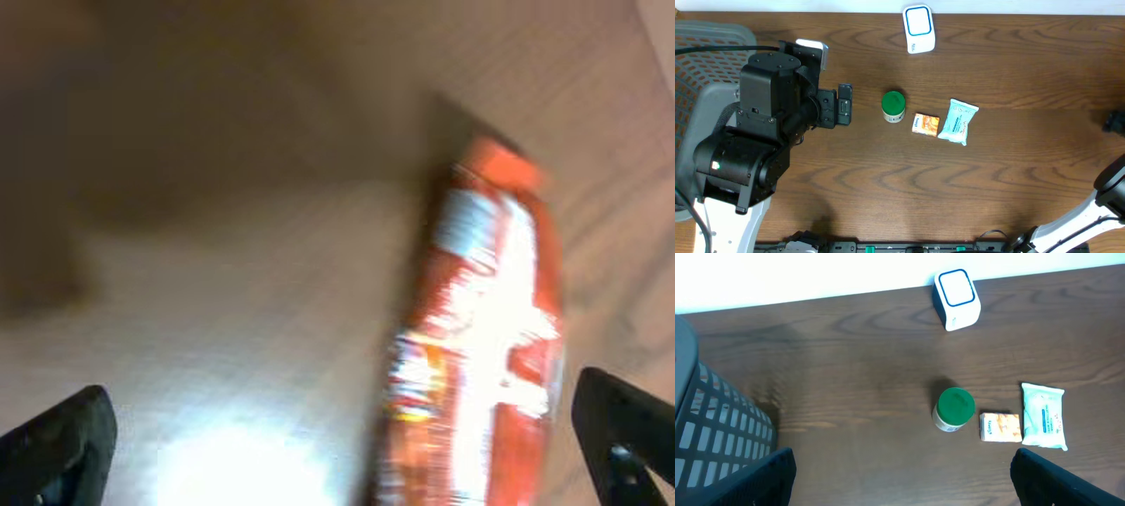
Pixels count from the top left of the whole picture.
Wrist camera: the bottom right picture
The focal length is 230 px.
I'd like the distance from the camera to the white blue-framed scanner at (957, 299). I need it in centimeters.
Depth: 52.5 cm.
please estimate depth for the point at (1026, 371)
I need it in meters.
Somewhere near 0.527 m.
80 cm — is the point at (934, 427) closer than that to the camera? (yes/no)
yes
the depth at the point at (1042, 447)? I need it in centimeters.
45.9 cm.
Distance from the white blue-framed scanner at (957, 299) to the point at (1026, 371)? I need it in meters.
Straight line: 0.232 m.
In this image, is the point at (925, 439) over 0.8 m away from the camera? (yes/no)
no
